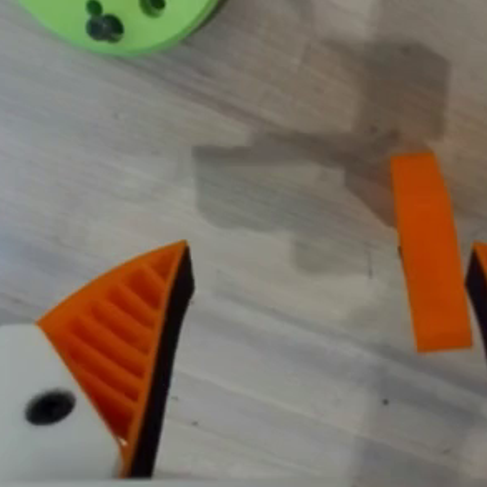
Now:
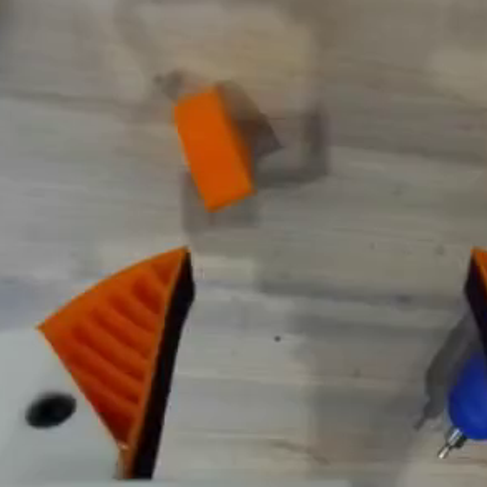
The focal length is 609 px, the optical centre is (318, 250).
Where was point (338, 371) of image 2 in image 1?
[433, 445]
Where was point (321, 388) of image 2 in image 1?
[411, 455]
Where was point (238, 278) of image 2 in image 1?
[373, 339]
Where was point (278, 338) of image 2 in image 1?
[386, 401]
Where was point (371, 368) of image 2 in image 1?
[466, 451]
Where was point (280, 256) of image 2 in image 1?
hidden
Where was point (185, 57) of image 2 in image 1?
[410, 117]
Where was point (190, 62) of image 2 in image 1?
[413, 123]
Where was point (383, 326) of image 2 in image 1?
out of view
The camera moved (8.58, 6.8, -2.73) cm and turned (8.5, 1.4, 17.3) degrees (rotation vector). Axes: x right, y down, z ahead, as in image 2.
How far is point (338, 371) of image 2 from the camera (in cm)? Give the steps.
Same point in image 1: (433, 445)
Lens distortion: small
With the camera's turn undone = (433, 445) rotated by (-8.5, -1.4, -17.3) degrees = (493, 503)
Shift in x = 493 - 338 = 155 px
Pixels from centre = 493 - 318 = 175 px
Depth = (focal length * move right - pixels from centre * move ahead) / shift = (609 * 8.58 - 175 * (-2.73)) / 155 = (5225.22 - (-477.75)) / 155 = 5702.97 / 155 = 36.8 cm
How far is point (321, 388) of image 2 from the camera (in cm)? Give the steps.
Same point in image 1: (411, 455)
Lens distortion: small
With the camera's turn undone = (411, 455) rotated by (-8.5, -1.4, -17.3) degrees = (475, 521)
Shift in x = 475 - 321 = 154 px
Pixels from centre = 475 - 318 = 157 px
Depth = (focal length * move right - pixels from centre * move ahead) / shift = (609 * 8.58 - 157 * (-2.73)) / 154 = (5225.22 - (-428.61)) / 154 = 5653.83 / 154 = 36.7 cm
